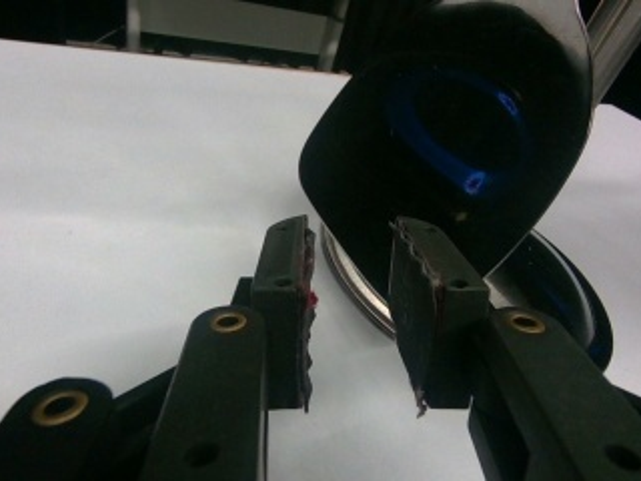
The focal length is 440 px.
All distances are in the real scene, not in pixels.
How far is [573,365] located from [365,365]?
10.1 centimetres

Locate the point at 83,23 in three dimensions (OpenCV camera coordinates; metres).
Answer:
(-0.767, -0.702, 1.376)

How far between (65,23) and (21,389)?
60.79 inches

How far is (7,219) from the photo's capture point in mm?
163

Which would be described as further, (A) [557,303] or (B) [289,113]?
(B) [289,113]

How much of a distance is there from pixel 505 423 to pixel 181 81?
11.85 inches

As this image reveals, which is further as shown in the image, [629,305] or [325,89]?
[325,89]

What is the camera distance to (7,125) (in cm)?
20.8

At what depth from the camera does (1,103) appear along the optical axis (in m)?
0.221

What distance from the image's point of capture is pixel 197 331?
2.71 inches

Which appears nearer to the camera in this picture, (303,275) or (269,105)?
(303,275)

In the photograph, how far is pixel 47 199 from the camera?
0.177m

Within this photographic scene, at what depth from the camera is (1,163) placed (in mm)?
186

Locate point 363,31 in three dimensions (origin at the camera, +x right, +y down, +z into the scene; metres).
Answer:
(0.177, -0.869, 1.804)

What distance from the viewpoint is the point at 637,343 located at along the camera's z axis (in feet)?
0.692

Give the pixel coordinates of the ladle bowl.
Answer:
(455, 131)

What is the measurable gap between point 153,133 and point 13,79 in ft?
0.292

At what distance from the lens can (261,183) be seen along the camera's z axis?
229 mm
